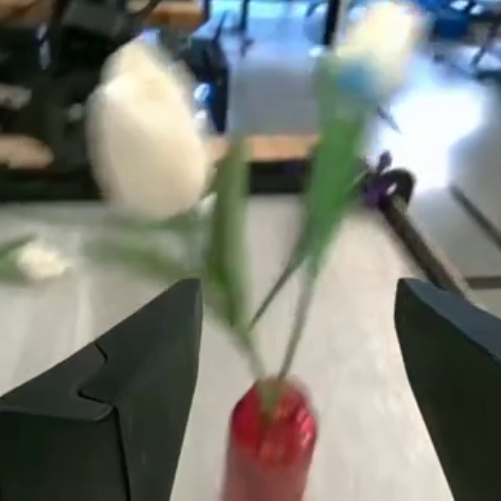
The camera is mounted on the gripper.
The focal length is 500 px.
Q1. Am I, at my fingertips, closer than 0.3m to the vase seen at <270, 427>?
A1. Yes.

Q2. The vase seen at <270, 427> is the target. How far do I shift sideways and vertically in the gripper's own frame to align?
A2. 0.007m left, 0.141m down.

